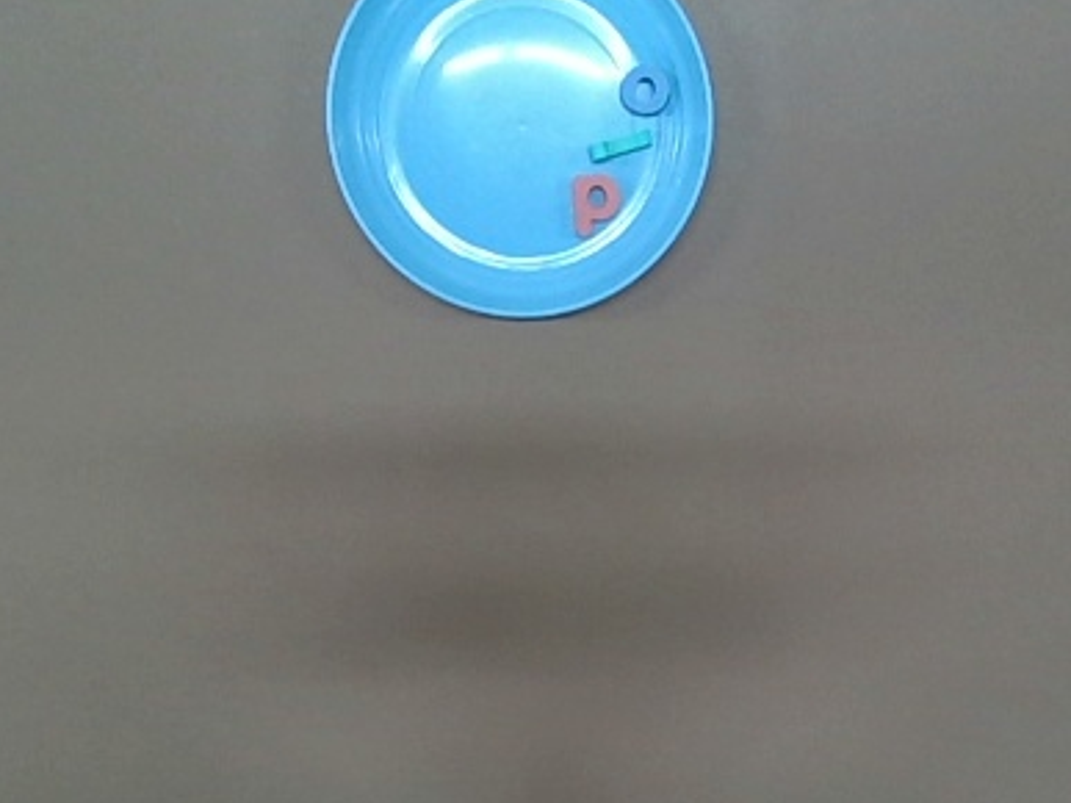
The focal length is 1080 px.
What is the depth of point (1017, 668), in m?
0.661
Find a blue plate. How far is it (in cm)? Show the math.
Pixel: (505, 173)
Opposite edges: (327, 116), (712, 116)
Size in the image = 712 - 327 = 385 px
Actual size ~ 19.7 cm
Depth = focal length * actual size / size in the image = 1080 * 19.7 / 385 = 55.3 cm
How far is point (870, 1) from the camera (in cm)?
55.7
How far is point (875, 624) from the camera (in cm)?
65.1
